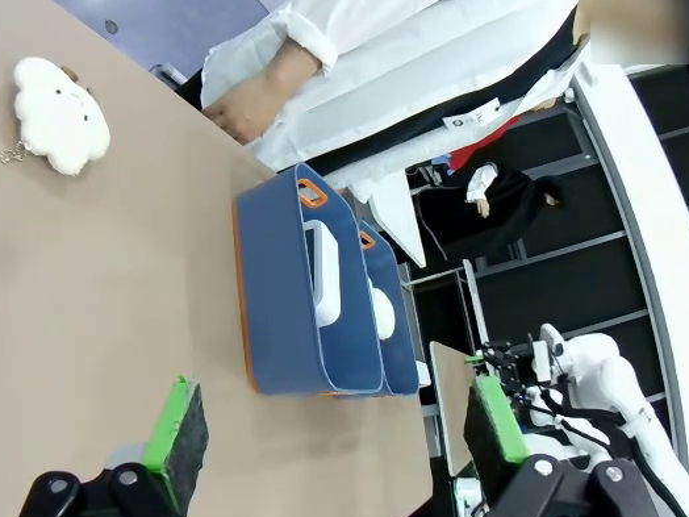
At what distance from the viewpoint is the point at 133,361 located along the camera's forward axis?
35.9 centimetres

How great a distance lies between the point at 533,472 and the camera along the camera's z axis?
93mm

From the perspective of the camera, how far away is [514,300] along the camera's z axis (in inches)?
192.09

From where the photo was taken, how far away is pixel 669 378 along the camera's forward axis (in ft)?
13.021

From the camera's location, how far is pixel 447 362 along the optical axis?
2.266 m

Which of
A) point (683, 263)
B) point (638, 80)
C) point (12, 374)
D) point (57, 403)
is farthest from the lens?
point (638, 80)

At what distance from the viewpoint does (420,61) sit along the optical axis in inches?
27.62

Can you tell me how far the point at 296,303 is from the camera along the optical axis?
49.7cm

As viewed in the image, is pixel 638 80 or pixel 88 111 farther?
pixel 638 80

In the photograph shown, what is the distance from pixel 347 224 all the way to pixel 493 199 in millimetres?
2544

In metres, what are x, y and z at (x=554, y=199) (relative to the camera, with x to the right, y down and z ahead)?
(1.411, -0.394, 2.984)

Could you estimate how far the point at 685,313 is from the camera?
12.772ft

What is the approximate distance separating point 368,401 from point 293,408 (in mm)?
274

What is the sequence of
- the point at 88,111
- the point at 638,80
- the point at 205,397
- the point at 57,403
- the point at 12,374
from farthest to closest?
the point at 638,80 > the point at 205,397 > the point at 88,111 > the point at 57,403 > the point at 12,374

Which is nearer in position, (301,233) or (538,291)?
(301,233)

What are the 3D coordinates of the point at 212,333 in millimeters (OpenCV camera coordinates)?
(-135, 77, 471)

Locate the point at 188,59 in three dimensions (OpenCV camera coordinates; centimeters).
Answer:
(-75.9, -98.4, 213.2)

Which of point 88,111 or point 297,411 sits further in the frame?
point 297,411

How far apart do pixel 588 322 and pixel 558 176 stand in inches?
63.55

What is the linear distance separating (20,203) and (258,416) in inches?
13.18

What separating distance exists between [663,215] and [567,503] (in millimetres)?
5193

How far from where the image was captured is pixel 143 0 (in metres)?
1.842

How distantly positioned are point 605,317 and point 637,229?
0.961 meters
